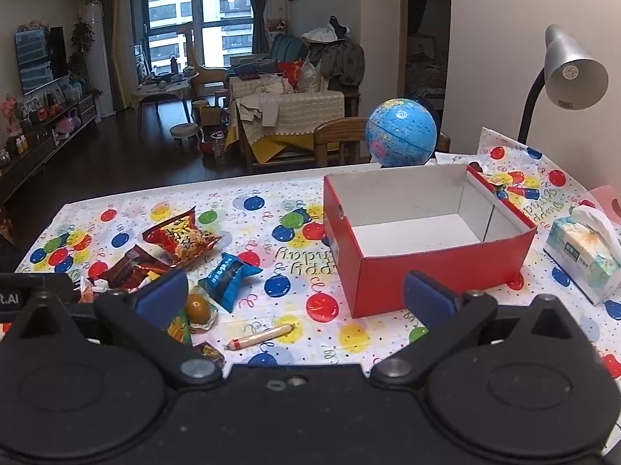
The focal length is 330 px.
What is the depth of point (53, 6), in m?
2.801
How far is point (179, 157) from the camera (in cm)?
277.1
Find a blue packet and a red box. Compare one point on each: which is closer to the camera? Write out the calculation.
Blue packet: pixel (221, 284), depth ≈ 43.3 cm
Red box: pixel (437, 220), depth ≈ 59.4 cm
Comparison: 43.3 < 59.4
Answer: blue packet
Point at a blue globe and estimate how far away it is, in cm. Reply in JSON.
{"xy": [402, 136], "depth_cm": 55.0}
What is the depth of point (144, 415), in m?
0.040
